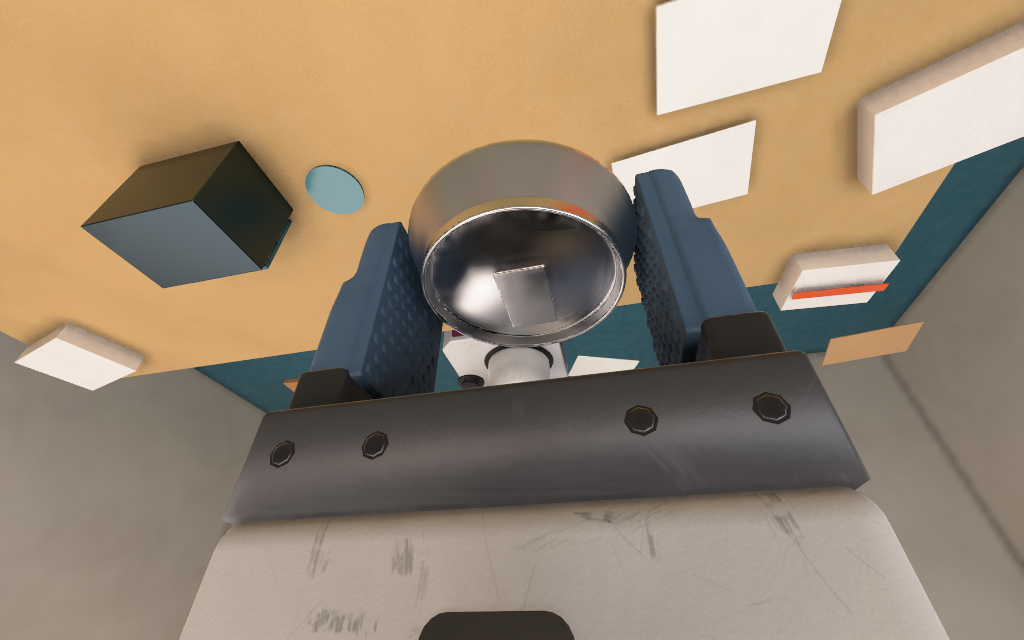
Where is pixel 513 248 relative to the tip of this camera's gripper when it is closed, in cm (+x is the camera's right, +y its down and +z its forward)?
(-0.4, 0.5, -2.6)

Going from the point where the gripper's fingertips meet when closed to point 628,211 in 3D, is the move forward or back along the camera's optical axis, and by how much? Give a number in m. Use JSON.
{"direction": "back", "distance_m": 0.023}

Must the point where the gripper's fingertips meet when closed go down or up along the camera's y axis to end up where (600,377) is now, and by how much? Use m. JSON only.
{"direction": "down", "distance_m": 0.032}

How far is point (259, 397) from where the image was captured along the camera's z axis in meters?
2.957

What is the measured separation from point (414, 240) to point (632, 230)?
5.9 centimetres

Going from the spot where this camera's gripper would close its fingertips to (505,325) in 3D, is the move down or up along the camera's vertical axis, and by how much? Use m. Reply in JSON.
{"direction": "down", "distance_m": 0.024}

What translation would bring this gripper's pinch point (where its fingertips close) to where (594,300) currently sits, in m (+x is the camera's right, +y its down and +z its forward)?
(0.020, 0.017, -0.010)

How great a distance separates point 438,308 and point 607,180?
57mm

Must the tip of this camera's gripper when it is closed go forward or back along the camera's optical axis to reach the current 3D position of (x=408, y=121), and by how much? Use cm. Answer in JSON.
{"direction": "forward", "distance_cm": 51.7}

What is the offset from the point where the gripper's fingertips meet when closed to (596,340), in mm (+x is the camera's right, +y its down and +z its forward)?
(486, 142, 2269)

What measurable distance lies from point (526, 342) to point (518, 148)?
0.060 metres

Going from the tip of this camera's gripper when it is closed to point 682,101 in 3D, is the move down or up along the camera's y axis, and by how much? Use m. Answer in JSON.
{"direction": "up", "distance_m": 0.296}

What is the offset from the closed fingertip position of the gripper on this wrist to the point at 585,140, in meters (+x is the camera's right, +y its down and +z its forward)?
(0.115, -0.269, 0.541)

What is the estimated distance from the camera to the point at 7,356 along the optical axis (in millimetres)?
1801

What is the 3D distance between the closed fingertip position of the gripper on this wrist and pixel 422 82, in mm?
587

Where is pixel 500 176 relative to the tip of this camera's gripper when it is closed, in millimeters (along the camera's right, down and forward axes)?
(-7, -10, -35)

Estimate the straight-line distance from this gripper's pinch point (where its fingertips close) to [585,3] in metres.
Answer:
0.558

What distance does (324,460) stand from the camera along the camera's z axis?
0.070m

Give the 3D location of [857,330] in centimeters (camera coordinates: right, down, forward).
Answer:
(194.1, 5.9, 232.1)

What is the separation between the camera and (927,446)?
2070 millimetres
